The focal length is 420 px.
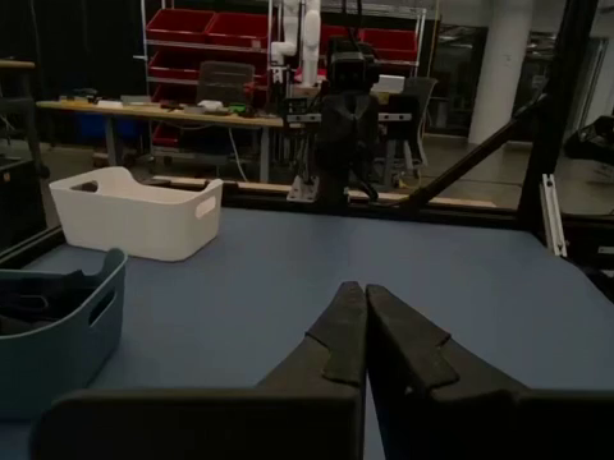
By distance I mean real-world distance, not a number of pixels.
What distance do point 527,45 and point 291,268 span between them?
4603 mm

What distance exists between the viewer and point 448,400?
5.4 cm

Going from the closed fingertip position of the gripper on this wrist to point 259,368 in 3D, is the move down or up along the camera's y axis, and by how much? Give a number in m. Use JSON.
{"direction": "down", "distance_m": 0.099}

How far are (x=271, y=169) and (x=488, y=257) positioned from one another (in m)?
2.769

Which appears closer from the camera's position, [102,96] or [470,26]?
[102,96]

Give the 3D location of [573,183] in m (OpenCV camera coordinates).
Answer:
(2.355, -0.413, 3.504)

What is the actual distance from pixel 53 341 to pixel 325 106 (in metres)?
0.408

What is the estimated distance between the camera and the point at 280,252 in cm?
58.4

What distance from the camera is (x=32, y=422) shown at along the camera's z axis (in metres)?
0.295

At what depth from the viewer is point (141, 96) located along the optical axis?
3.619 meters

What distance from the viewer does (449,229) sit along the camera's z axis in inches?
28.17

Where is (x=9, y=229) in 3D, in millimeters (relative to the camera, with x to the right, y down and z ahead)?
(-1494, -3, 2157)

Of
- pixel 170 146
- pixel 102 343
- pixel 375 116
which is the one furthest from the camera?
pixel 170 146

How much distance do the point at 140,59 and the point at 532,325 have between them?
390.7 cm

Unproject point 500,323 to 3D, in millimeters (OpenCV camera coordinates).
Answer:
(211, 102, 435)

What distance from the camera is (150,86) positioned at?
11.749 ft

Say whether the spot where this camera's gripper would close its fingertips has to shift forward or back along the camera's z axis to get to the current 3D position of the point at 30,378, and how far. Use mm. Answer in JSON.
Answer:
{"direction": "forward", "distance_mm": 171}

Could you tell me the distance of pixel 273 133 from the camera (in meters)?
3.032

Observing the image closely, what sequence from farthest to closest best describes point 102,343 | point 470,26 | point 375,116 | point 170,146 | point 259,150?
point 470,26
point 170,146
point 259,150
point 375,116
point 102,343

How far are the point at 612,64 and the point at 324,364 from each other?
5.358 meters

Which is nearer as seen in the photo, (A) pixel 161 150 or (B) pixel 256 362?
(B) pixel 256 362

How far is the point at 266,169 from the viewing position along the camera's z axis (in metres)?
3.084

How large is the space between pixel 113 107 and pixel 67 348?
292.8cm

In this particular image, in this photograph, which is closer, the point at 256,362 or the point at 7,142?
the point at 256,362

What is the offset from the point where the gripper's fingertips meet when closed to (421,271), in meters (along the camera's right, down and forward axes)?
(0.137, 0.036, 0.438)

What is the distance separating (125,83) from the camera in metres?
3.647

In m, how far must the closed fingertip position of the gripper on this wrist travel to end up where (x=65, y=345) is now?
0.261
